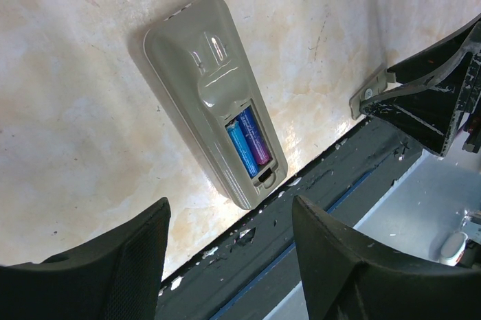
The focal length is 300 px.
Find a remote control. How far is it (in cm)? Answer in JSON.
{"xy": [205, 62], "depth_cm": 14.8}
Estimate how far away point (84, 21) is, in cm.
12.9
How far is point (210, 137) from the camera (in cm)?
16.8
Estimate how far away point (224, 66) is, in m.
0.15
